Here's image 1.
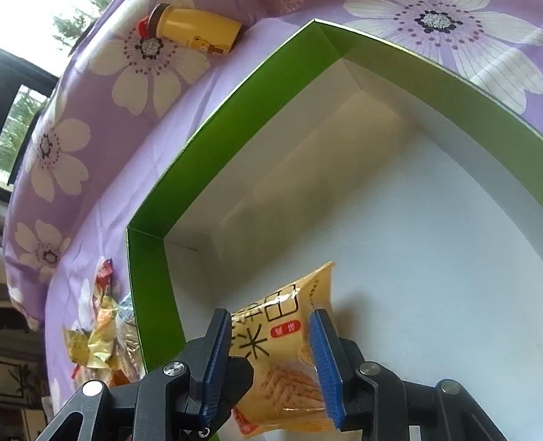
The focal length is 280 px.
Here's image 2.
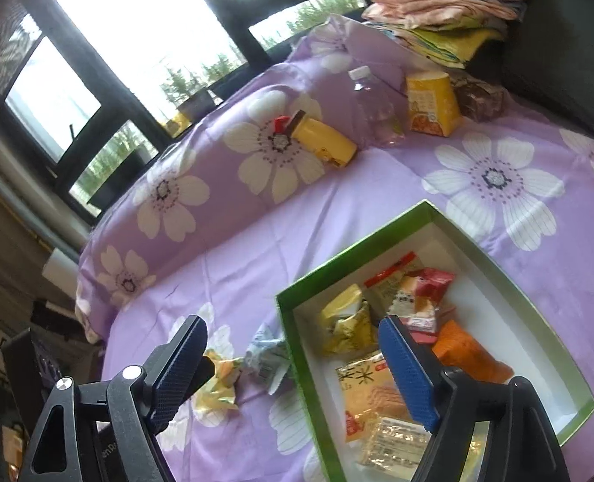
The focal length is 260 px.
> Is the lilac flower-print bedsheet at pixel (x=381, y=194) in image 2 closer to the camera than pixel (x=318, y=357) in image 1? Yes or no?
No
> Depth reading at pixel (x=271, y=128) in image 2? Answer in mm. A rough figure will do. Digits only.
520
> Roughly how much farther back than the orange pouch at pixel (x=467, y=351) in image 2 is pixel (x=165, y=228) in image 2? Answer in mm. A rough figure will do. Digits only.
431
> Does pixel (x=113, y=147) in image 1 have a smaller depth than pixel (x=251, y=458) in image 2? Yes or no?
No
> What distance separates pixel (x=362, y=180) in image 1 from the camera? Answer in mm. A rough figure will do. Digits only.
169
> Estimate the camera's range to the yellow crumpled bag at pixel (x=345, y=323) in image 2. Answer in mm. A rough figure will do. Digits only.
239
